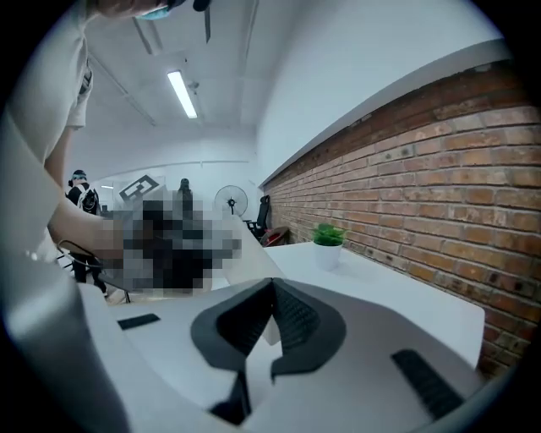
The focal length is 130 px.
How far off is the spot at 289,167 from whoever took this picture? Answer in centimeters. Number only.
156.5
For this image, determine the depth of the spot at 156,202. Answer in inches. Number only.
4.9
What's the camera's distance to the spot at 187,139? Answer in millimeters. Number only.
2748
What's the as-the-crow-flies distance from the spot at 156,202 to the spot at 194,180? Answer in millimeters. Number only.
3504
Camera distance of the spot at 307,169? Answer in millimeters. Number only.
1157
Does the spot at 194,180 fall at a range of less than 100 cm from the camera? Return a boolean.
false
